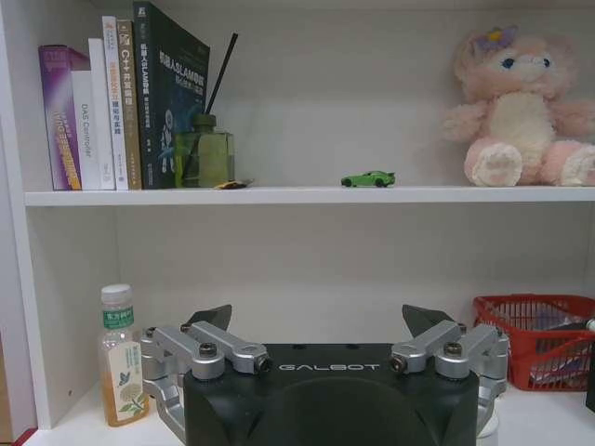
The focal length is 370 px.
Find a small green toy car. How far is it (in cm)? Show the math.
Location: (378, 178)
Endpoints: (342, 179), (394, 179)
Span in pixels = 394 − 342 = 52 px
Actual span ≈ 7.8 cm
Distance = focal length × actual span / span in pixels = 370 × 7.8 / 52 = 55.5 cm
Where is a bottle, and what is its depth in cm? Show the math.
Location: (125, 400)
Endpoints: (109, 285), (128, 423)
Span in pixels = √((128 − 109)² + (423 − 285)²) = 139 px
Actual span ≈ 20.8 cm
Distance = focal length × actual span / span in pixels = 370 × 20.8 / 139 = 55.4 cm
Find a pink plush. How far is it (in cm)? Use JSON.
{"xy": [515, 78], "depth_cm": 58.6}
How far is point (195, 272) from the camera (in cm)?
74.0
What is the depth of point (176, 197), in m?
0.481
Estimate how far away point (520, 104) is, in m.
0.584
